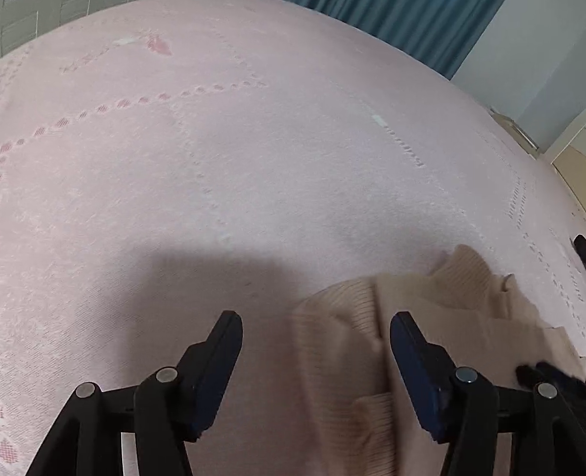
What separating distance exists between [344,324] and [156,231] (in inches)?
5.20

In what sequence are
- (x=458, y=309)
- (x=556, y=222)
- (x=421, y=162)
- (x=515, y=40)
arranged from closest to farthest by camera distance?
(x=458, y=309)
(x=421, y=162)
(x=556, y=222)
(x=515, y=40)

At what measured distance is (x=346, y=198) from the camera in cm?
27.4

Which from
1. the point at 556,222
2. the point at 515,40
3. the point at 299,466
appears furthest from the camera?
the point at 515,40

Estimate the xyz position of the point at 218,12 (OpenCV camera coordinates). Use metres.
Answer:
(-0.211, -0.594, 0.594)

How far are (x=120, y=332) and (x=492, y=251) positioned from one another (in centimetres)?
41.1

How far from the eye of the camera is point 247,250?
19.8 cm

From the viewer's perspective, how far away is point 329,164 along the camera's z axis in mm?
298

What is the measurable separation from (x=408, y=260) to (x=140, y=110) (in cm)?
30.1

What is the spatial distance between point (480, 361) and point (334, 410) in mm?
140

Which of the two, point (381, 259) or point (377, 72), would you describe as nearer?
point (381, 259)

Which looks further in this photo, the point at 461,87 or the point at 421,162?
the point at 461,87

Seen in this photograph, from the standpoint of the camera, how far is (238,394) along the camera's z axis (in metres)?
0.138

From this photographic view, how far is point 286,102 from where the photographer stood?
0.356 meters

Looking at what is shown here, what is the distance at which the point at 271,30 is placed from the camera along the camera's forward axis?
23.28 inches

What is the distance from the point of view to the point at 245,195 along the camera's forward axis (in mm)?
229

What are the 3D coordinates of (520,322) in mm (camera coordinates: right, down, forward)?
(240, 91, 236)

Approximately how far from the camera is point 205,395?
0.072 metres

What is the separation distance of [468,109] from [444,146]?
25.69 inches

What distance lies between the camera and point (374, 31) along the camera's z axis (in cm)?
160.7

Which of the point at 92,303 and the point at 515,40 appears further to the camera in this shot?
the point at 515,40

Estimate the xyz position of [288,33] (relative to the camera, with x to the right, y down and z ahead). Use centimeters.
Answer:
(-2.1, -52.0, 62.1)

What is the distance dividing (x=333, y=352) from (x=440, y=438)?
9.2 centimetres
